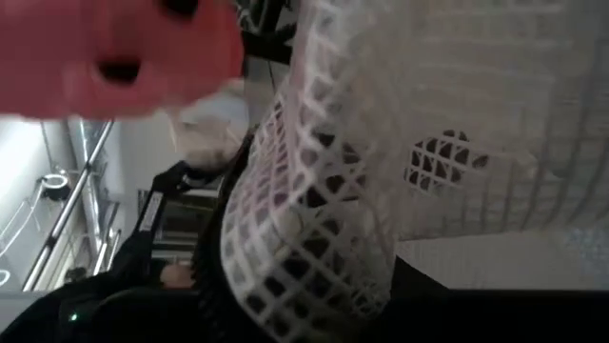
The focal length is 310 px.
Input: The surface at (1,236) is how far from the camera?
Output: 2.94 meters
